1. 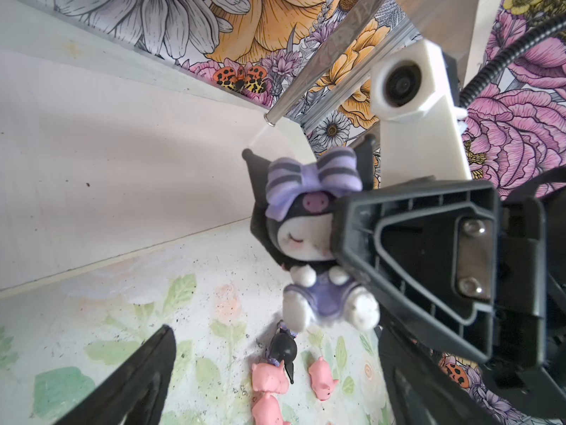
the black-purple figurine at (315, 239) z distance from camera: 7 centimeters
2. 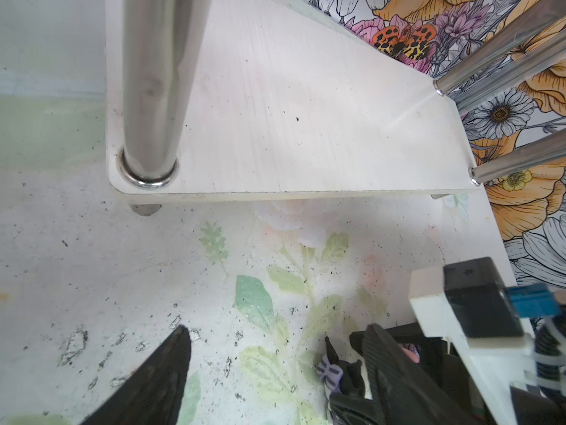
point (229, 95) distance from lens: 18 centimeters
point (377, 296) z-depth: 29 centimeters
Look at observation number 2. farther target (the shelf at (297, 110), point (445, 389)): the shelf at (297, 110)
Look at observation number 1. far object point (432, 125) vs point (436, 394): point (432, 125)
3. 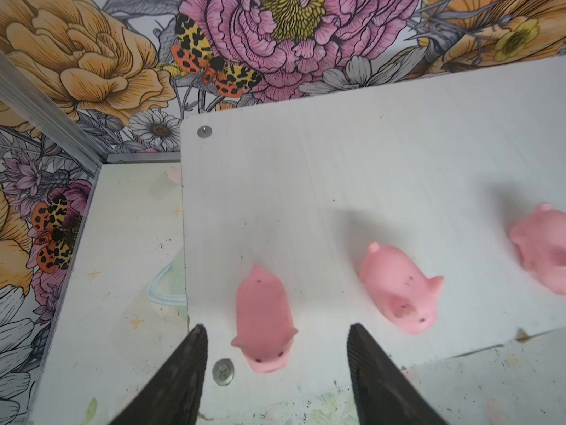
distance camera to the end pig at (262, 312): 12 centimeters
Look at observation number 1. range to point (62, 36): 32 centimeters
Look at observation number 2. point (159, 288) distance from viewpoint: 18 centimeters
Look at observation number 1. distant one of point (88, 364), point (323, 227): point (88, 364)
